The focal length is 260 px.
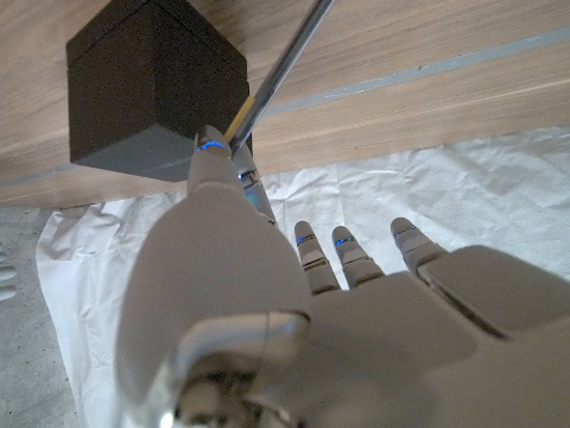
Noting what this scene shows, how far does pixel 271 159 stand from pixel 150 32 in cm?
33.5

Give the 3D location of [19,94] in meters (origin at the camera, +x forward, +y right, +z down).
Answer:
(0.206, -0.227, -0.094)

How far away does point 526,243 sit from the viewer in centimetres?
43.6

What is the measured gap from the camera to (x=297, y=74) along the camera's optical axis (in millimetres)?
235

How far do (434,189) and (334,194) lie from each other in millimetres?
166

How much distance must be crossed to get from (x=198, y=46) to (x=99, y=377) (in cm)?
87.2

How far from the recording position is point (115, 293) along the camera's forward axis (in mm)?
680

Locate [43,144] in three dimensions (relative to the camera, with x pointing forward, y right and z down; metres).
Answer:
(0.302, -0.303, -0.080)

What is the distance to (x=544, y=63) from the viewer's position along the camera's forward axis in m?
0.272

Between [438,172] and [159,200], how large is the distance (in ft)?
2.021

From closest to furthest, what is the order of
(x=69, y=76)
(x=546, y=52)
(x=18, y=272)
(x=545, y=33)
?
1. (x=69, y=76)
2. (x=545, y=33)
3. (x=546, y=52)
4. (x=18, y=272)

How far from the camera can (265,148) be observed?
0.408 m

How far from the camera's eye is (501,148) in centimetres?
46.8

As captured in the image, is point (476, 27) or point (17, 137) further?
point (17, 137)

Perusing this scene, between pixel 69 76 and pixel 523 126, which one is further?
pixel 523 126

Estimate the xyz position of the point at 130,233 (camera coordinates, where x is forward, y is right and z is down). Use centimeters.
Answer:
(68.7, -43.3, 5.0)

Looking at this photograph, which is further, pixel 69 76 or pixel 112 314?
pixel 112 314

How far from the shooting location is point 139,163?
6.69 inches

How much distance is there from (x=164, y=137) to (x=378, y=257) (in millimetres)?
444

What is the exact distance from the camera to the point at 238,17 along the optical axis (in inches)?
6.60

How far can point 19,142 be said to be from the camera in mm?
288

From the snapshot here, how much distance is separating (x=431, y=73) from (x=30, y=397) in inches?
41.55

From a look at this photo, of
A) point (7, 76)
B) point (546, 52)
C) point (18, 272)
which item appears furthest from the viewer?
point (18, 272)
